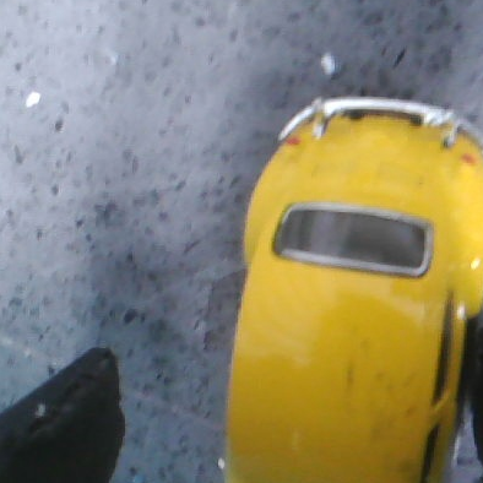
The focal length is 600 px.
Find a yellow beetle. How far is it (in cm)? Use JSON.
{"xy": [369, 227], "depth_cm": 9.3}
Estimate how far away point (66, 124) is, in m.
0.15
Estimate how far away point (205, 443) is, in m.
0.15
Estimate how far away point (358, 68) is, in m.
0.12
